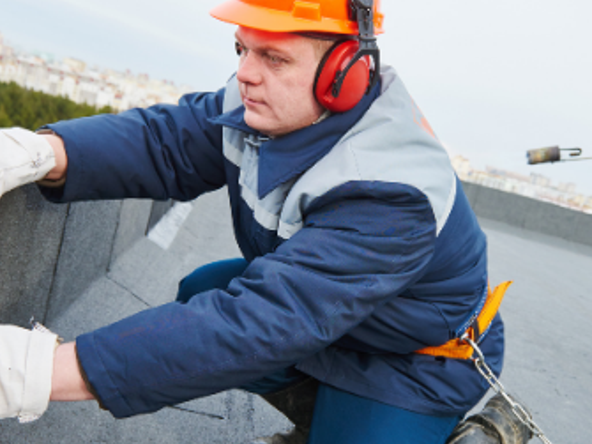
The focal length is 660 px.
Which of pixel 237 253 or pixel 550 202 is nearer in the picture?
pixel 237 253

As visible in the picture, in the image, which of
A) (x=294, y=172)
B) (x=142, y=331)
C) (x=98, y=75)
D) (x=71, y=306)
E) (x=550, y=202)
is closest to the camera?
(x=142, y=331)

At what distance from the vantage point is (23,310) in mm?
1969

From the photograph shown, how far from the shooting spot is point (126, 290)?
297cm

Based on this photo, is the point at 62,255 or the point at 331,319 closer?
the point at 331,319

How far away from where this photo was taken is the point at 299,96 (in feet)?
4.90

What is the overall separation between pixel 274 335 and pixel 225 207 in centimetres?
450

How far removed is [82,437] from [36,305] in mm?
443

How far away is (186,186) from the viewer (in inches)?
76.3

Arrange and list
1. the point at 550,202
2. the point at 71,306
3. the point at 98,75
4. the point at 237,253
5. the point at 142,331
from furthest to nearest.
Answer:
the point at 550,202 > the point at 98,75 > the point at 237,253 > the point at 71,306 > the point at 142,331

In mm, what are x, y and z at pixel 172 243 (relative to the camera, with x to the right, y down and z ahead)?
(-717, 123, 3975)

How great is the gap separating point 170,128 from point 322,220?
2.28 feet

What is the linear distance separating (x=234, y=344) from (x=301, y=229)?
0.31 metres

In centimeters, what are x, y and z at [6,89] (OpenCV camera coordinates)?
(-277, -128, 665)

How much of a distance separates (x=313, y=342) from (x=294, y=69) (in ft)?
1.99

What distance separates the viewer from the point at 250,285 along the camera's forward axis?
1272 mm

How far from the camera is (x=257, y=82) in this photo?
4.91 ft

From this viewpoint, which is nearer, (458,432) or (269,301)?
(269,301)

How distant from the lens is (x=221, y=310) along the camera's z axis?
126cm

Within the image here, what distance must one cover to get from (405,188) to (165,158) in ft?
2.57

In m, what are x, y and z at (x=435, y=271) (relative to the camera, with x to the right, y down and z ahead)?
(0.34, 0.12, 1.57)

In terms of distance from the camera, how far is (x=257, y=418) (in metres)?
2.30

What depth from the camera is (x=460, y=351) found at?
1.74m
